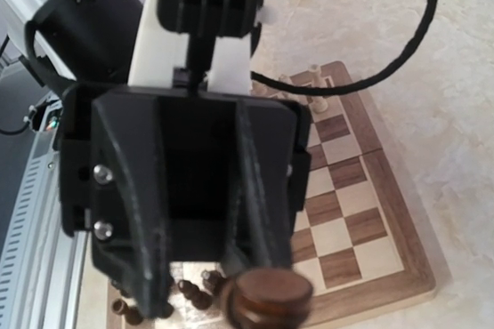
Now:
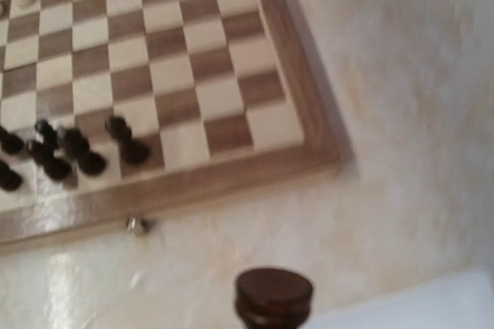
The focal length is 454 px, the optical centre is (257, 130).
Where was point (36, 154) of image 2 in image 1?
[186, 290]
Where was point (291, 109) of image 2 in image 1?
[391, 241]
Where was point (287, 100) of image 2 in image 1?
[388, 233]
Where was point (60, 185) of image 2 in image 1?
[205, 313]
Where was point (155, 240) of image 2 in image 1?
out of view
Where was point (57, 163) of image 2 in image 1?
[202, 295]
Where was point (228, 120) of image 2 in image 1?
[338, 253]
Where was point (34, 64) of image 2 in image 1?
hidden
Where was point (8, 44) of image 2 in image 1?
hidden
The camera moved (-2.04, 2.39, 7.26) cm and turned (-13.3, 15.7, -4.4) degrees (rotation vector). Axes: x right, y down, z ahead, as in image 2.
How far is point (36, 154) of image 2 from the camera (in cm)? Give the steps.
Match in image 1: (186, 290)
Lens distortion: too large to triangulate
Depth ≈ 26.7 cm
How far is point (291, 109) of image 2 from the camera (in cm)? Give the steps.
Match in image 1: (391, 241)
Lens distortion: too large to triangulate
Depth ≈ 31.6 cm
